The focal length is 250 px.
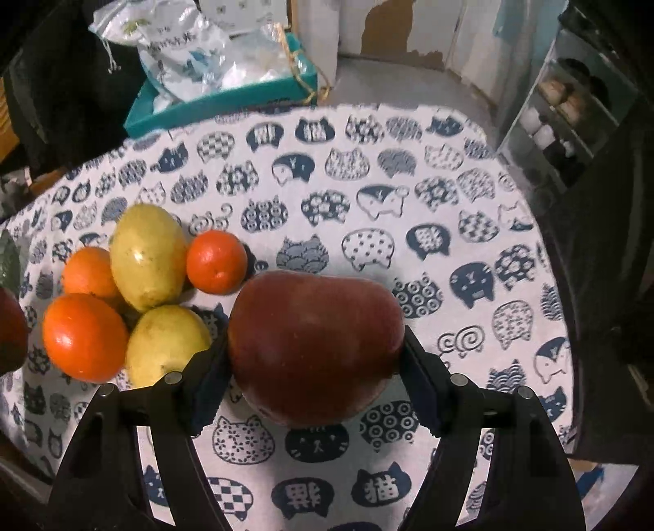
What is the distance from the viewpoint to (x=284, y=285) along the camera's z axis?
90mm

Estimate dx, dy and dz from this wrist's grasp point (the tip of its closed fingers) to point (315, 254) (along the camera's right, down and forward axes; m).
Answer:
(-0.001, -0.044, 0.065)

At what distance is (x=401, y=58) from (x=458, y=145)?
1469 millimetres

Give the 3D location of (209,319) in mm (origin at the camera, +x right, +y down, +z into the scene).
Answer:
(-80, 42, 175)

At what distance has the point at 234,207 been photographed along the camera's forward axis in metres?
0.211

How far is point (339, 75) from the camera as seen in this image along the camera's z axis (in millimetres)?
992

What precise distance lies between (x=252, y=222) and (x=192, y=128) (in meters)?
0.145

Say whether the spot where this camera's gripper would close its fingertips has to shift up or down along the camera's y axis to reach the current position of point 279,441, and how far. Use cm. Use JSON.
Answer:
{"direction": "down", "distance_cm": 7.8}

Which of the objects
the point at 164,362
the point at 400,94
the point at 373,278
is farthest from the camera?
the point at 400,94

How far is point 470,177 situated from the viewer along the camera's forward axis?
20.3cm

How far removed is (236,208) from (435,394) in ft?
0.664

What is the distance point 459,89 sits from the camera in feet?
3.365

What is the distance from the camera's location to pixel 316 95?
14.38 inches

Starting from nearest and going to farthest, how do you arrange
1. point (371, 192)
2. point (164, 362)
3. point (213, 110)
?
point (164, 362) → point (371, 192) → point (213, 110)

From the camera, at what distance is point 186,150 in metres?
0.222

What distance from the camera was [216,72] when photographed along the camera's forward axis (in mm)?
328

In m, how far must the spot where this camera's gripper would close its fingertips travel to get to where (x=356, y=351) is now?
0.050

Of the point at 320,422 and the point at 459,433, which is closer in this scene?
the point at 459,433

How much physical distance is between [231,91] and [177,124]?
4.31 inches

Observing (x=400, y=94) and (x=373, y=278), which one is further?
(x=400, y=94)

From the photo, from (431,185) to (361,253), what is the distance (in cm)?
9.9

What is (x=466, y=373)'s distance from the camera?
147 millimetres

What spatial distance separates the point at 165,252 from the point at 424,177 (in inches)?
8.88

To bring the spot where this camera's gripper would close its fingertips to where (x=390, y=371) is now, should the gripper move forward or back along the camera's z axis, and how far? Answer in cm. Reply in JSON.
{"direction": "back", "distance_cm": 3.8}

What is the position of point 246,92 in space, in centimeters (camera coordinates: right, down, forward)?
(-11.0, -27.3, 32.1)

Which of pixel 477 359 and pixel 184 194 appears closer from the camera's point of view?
pixel 477 359

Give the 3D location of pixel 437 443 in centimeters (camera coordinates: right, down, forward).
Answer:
(8.3, 12.3, 12.6)
